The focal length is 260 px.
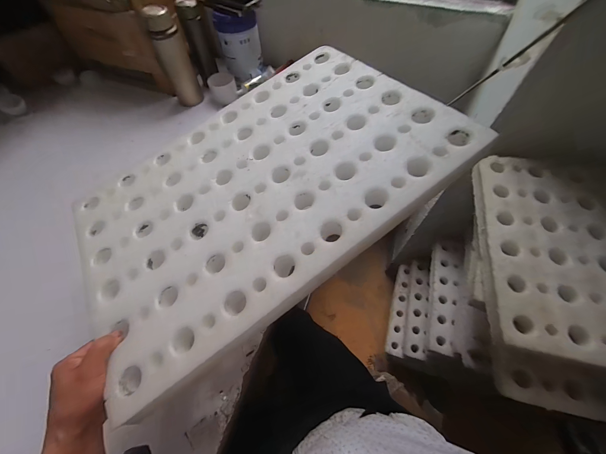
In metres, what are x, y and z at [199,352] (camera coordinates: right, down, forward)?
(-0.114, 0.138, 0.280)

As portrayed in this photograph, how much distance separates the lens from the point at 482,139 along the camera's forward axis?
313 millimetres

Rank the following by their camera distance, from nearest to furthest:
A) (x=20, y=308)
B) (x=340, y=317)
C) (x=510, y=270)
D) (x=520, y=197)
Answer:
1. (x=510, y=270)
2. (x=520, y=197)
3. (x=20, y=308)
4. (x=340, y=317)

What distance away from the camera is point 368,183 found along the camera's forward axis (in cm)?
32.8

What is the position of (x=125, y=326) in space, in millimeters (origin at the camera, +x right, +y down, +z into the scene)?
(-219, 124, 316)

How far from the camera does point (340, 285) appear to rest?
1262 millimetres

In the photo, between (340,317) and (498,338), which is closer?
(498,338)

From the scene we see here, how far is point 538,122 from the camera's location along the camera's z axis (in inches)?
22.13

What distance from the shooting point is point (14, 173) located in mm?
775

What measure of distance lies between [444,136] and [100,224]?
0.524 metres

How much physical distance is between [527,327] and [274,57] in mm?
1019

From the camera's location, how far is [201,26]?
2.494 feet

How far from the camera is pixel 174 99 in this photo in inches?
33.42

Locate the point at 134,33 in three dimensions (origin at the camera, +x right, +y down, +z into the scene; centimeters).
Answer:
(-47.4, -54.7, 72.0)

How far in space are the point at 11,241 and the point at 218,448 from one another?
2.785ft

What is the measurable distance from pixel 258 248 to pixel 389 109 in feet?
0.924

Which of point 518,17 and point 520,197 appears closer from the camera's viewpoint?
point 520,197

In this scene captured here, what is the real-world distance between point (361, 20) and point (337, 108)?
541mm

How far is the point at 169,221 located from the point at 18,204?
2.546 feet

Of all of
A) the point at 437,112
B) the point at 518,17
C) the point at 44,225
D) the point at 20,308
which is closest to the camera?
the point at 437,112

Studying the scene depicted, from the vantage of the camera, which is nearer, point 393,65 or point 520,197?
point 520,197

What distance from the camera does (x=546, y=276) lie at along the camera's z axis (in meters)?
0.411

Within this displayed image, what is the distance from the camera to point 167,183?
0.421 meters
